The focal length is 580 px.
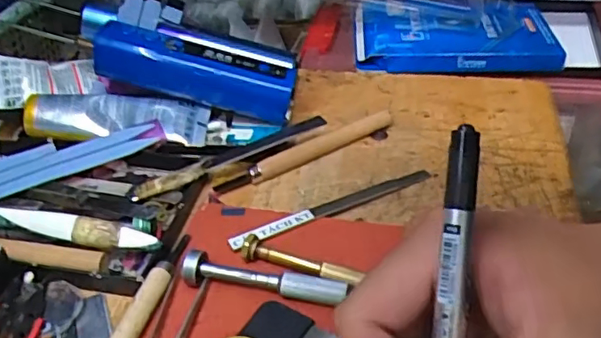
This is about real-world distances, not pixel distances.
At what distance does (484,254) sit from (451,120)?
0.698 ft

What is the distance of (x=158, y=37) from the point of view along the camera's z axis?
0.377m

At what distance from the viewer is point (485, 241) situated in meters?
0.196

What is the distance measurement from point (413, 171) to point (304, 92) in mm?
115

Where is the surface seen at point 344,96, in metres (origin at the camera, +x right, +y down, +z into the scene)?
(0.032, -0.053, 0.419)

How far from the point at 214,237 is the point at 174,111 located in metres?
0.108

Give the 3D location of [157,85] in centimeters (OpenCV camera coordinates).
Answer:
(-9.5, -5.5, 38.0)

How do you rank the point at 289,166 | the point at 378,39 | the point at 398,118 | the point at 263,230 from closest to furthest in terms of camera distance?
the point at 263,230
the point at 289,166
the point at 398,118
the point at 378,39

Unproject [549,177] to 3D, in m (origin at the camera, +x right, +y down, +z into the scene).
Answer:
(0.148, 0.005, 0.341)

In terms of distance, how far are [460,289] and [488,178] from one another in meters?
0.173

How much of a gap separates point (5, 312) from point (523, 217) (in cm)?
22.7

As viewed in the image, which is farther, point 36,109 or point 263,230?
point 36,109

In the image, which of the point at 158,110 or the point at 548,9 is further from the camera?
the point at 548,9

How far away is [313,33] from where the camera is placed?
553 millimetres

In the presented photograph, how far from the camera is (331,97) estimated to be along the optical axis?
1.374 feet

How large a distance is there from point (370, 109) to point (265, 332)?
0.199 m

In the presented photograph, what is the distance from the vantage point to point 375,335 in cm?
19.2

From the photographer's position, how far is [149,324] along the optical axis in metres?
0.266

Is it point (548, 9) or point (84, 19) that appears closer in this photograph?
point (84, 19)

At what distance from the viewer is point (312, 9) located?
0.675 m

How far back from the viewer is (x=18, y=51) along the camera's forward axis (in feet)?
1.341

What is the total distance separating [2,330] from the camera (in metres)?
0.260

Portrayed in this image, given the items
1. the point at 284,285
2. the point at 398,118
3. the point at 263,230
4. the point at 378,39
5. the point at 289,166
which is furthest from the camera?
the point at 378,39
